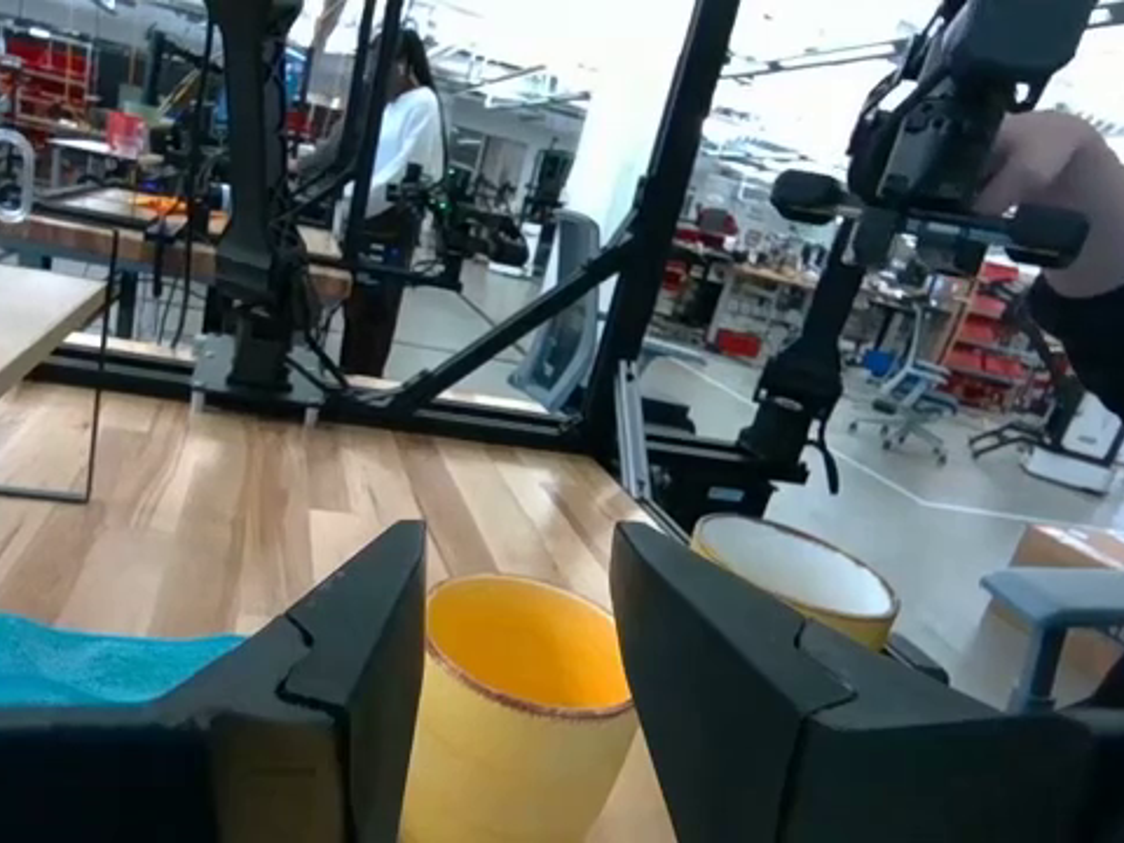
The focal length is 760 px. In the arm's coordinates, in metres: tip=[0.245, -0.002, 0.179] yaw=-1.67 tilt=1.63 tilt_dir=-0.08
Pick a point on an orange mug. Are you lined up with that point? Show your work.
Orange mug: pixel (516, 706)
Spot straight below the gripper: below the picture
Error right in the picture: about 0.028 m
Error up in the picture: about 0.106 m
Picture right, in the arm's axes = (cos(yaw), sin(yaw)) = (cos(-1.67), sin(-1.67)) = (-0.099, -0.995)
Picture up, in the arm's axes = (-sin(yaw), cos(yaw)) = (0.995, -0.099)
Move = error right * picture right + error up * picture up = 0.028 * (-0.099, -0.995) + 0.106 * (0.995, -0.099) = (0.103, -0.038) m
Target = tip + move = (0.245, -0.002) + (0.103, -0.038) = (0.348, -0.040) m
Distance to move = sqrt(0.103^2 + (-0.038)^2) = 0.110 m
Lined up (within 0.02 m)? 0.110 >= 0.02, so no
